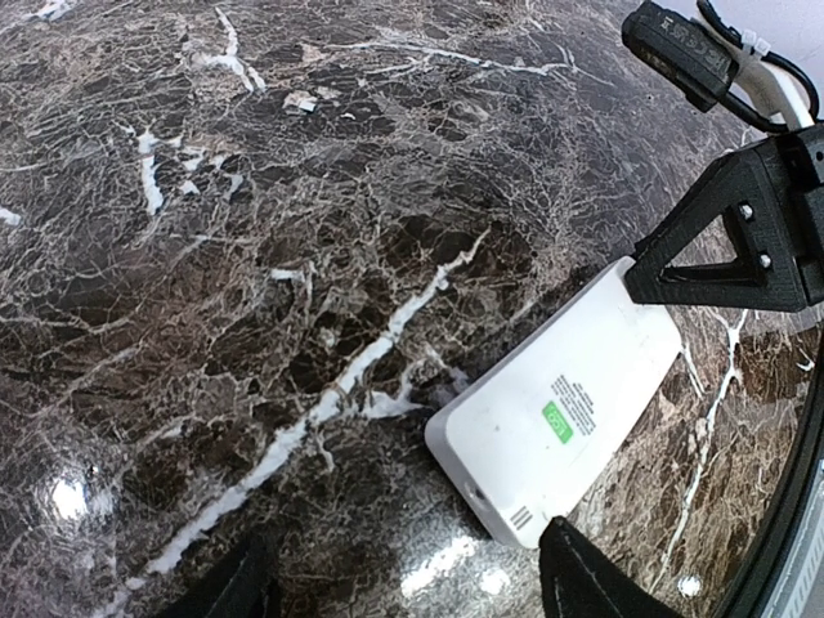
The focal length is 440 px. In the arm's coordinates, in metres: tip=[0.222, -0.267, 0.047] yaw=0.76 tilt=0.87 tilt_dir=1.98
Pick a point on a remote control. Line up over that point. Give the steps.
Remote control: pixel (554, 412)
Going straight down, the gripper lands at: (365, 529)
Error right in the picture ≈ 0.060 m
Error up in the picture ≈ 0.035 m
Picture right, in the arm's axes = (cos(yaw), sin(yaw)) = (cos(0.76), sin(0.76)) = (0.725, 0.689)
Picture up, in the arm's axes = (-sin(yaw), cos(yaw)) = (-0.689, 0.725)
Move = error right × picture right + error up × picture up = 0.060 × (0.725, 0.689) + 0.035 × (-0.689, 0.725) = (0.019, 0.067) m
Target = tip + move = (0.222, -0.267) + (0.019, 0.067) = (0.241, -0.200) m
Length of the move = √(0.019² + 0.067²) = 0.070 m
Lined up already (within 0.02 m)? 0.070 ≥ 0.02, so no
